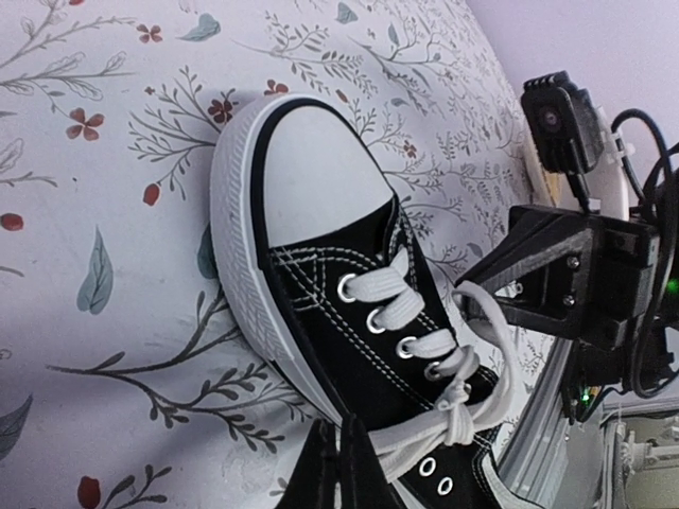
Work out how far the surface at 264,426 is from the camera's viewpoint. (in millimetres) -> 121 mm.
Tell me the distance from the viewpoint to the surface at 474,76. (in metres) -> 0.396 m.
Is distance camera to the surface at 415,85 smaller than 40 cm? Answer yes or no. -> Yes.
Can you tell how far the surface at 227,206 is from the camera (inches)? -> 4.2 in.
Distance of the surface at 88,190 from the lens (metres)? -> 0.098 m.
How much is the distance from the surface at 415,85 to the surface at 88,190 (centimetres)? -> 25.0 cm.
